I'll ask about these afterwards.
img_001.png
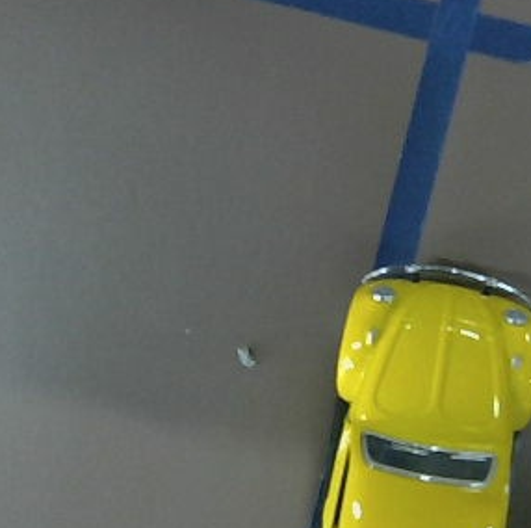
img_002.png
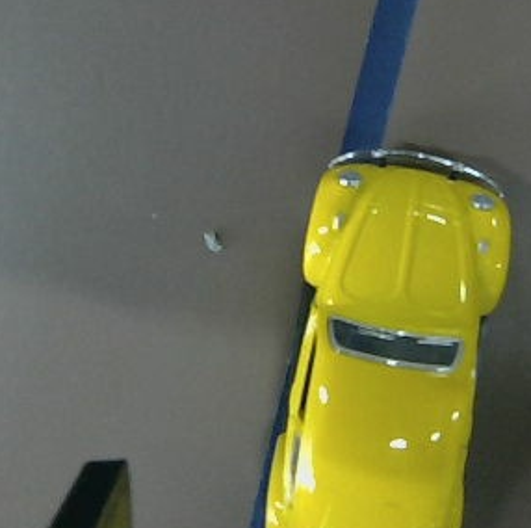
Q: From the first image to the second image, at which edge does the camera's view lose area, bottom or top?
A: top
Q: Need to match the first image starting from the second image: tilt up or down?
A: up
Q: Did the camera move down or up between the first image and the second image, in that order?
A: down
